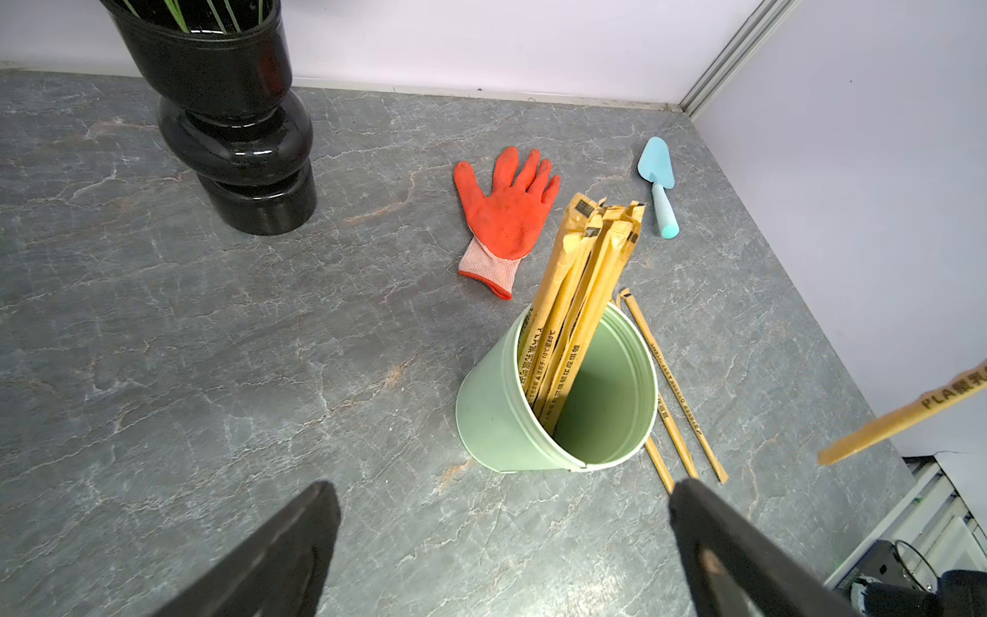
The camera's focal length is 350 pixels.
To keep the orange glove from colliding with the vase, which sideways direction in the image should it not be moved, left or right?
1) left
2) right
1
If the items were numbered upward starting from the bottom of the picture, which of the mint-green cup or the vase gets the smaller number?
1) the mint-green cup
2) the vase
1
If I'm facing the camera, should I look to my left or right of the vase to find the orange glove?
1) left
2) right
1
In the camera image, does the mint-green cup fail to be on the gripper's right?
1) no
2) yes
1
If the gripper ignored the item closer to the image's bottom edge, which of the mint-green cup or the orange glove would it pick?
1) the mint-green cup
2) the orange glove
2
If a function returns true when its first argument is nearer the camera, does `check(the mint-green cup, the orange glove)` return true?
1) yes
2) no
1
